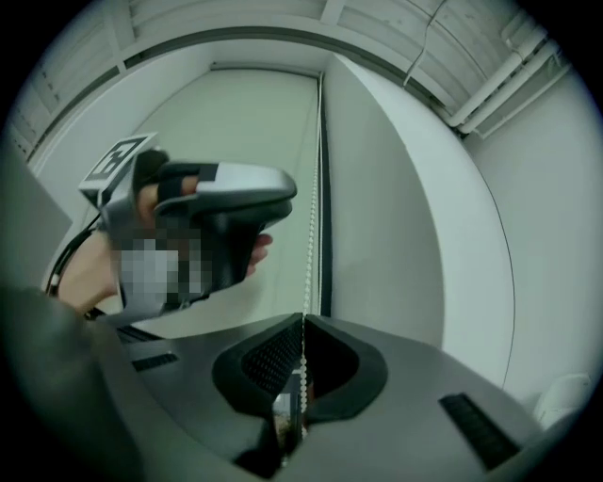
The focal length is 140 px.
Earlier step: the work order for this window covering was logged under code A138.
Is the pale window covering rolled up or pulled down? It is pulled down.
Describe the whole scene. A wrist or hand-held camera looks up at a pale roller blind set in a white-walled recess, with exposed beams and pipes overhead. Dark gripper jaws at the bottom are around a beaded cord, while a person's hand on the left holds another grey and black device with a black-and-white marker on it.
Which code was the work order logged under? A138
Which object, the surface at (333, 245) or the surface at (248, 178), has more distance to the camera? The more distant is the surface at (333, 245).
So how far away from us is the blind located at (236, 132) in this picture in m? Approximately 0.327 m.
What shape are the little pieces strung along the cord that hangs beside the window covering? Small round beads
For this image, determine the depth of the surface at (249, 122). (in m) Roughly 0.349 m.
